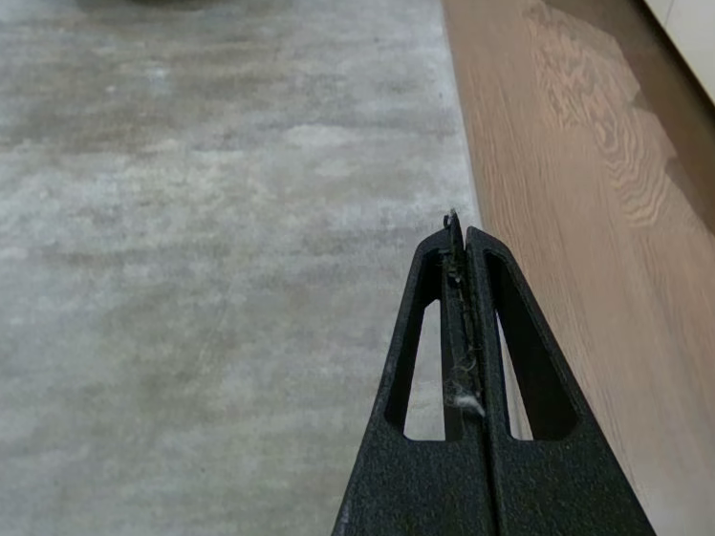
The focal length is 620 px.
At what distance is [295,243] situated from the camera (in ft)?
3.68

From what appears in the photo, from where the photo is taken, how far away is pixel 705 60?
1.16 m

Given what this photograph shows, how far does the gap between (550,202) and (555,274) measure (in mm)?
183

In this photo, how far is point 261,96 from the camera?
4.751 feet

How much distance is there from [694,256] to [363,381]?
2.012ft

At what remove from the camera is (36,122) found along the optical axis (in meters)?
1.44

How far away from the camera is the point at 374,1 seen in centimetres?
172.5

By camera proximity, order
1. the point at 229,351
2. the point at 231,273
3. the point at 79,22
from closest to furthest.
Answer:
the point at 229,351 < the point at 231,273 < the point at 79,22

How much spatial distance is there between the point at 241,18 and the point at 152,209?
2.466 feet

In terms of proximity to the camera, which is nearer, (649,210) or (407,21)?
(649,210)

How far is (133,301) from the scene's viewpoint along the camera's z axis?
1.06 m

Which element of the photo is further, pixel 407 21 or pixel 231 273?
pixel 407 21

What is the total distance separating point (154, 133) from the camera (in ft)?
4.53

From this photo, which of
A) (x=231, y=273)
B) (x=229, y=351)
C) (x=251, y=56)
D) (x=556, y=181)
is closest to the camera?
(x=229, y=351)

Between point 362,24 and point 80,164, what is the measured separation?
79.0cm

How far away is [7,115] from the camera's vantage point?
4.838 feet

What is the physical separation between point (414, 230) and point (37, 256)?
68.1cm

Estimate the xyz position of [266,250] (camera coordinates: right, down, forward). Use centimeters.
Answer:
(-16.1, -2.8, 111.6)

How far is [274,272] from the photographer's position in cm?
107.9

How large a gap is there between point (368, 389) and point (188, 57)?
106.9cm

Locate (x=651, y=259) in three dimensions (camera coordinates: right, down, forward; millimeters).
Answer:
(509, -14, 1027)

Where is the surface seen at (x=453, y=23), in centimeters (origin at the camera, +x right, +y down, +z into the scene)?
(25.5, -64.4, 162.5)

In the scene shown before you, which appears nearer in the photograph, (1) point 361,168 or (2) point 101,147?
(1) point 361,168
